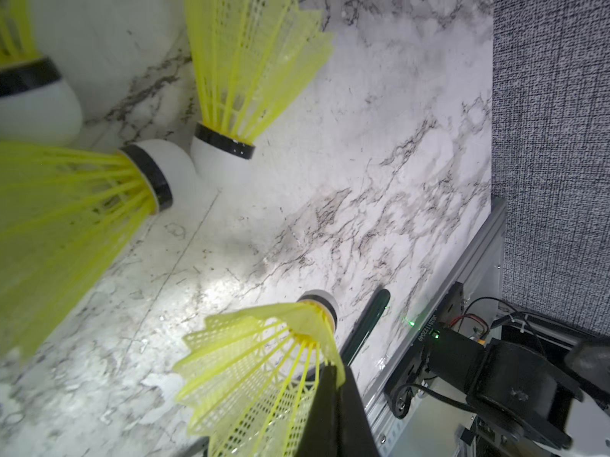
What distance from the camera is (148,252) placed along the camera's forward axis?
0.418 feet

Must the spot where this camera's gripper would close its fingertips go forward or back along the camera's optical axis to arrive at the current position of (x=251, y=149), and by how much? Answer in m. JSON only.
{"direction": "forward", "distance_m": 0.028}

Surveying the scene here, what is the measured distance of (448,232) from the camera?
330 mm

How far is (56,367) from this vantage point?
117mm

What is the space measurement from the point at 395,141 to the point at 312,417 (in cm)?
21.1

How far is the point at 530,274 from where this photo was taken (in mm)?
502

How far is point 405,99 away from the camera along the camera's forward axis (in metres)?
0.219

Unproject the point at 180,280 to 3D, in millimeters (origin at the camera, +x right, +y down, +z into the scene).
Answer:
(-63, 25, 138)

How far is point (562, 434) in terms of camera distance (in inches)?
8.22

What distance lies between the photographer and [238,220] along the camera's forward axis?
15.0cm

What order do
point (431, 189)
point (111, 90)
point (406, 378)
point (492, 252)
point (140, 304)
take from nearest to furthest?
point (111, 90), point (140, 304), point (431, 189), point (406, 378), point (492, 252)

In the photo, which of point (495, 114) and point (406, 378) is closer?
point (406, 378)

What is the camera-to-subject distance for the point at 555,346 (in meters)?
0.499

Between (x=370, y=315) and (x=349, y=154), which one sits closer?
(x=349, y=154)

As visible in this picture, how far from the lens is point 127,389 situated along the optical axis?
0.134m

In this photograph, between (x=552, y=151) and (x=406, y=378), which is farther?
(x=552, y=151)

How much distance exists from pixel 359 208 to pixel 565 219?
455 millimetres

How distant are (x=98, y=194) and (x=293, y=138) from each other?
0.103m

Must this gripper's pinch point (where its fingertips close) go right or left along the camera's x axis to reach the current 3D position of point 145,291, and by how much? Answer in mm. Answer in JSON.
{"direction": "left", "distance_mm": 86}

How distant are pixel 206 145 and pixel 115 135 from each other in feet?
0.115

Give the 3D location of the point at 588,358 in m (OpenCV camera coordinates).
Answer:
(0.119, 0.051, 0.094)

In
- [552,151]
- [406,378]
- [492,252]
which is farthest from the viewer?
[492,252]

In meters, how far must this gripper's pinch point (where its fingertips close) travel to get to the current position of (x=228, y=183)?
0.092

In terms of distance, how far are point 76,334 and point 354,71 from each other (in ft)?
0.673

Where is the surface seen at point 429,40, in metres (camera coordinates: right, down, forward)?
(0.113, -0.159, 0.223)

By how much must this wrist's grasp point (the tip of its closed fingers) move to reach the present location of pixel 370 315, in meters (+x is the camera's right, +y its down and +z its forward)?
(0.054, 0.028, 0.149)

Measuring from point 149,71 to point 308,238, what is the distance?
118 mm
